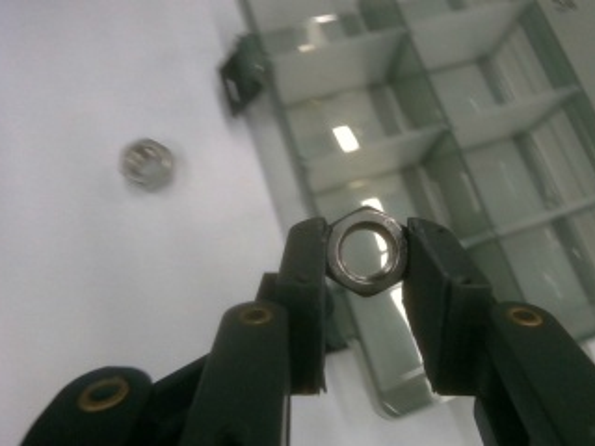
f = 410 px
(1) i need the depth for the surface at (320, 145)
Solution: approx. 20.2 cm
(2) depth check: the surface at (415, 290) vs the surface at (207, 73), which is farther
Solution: the surface at (207, 73)
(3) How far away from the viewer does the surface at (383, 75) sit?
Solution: approx. 20.2 cm
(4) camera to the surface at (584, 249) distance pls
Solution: approx. 18.9 cm
